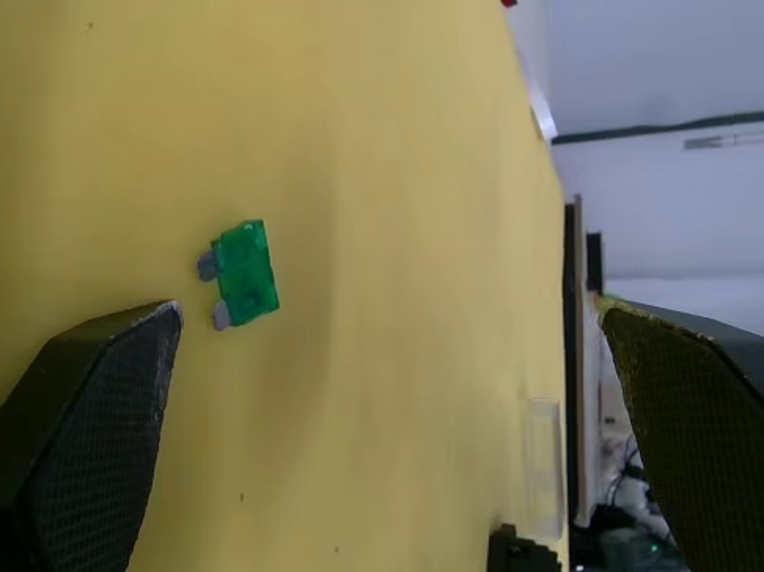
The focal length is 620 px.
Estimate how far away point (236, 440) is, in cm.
11.9
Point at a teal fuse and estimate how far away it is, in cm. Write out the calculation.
Location: (244, 274)
Edges: (227, 229), (246, 325)
Span in pixels = √((246 - 227)² + (325 - 229)²) = 98 px
Real span ≈ 1.9 cm
Distance from the camera = focal length · real span / span in pixels = 620 · 1.9 / 98 = 12.0 cm
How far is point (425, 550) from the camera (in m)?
0.22
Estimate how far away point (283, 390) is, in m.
0.14
